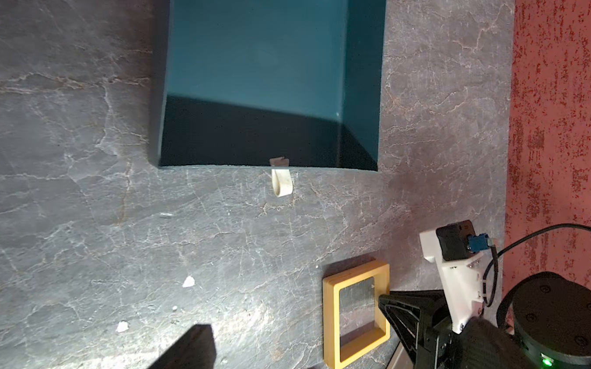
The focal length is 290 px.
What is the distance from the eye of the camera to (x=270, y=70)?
0.276 meters

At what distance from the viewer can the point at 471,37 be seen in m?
0.452

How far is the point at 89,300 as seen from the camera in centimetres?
22.9

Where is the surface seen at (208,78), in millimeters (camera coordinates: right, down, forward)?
(-69, -83, 252)

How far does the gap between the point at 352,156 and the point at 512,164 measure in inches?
20.29

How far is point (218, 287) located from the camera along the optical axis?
0.272 metres

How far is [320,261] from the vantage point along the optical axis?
0.325 metres

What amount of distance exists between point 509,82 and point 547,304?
0.512 metres

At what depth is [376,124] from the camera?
274 mm

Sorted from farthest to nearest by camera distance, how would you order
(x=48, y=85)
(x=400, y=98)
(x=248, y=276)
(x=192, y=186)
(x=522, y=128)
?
(x=522, y=128) → (x=400, y=98) → (x=248, y=276) → (x=192, y=186) → (x=48, y=85)

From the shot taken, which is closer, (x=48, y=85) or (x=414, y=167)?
(x=48, y=85)

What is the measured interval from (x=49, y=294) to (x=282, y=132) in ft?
0.641

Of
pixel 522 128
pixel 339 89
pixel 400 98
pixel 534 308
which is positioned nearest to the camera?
pixel 534 308

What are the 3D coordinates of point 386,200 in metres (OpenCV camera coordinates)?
(0.120, 0.019, 0.373)

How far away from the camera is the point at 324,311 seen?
326 mm

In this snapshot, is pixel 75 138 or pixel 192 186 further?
pixel 192 186

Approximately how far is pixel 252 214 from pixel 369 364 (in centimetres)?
24.8

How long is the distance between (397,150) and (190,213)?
0.259 m

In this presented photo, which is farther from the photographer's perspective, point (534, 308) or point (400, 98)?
point (400, 98)

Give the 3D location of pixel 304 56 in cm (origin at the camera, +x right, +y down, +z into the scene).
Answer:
(1.1, -12.1, 29.2)

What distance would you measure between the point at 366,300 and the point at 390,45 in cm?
30.5

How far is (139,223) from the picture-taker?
0.786 feet

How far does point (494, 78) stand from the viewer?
1.643 feet
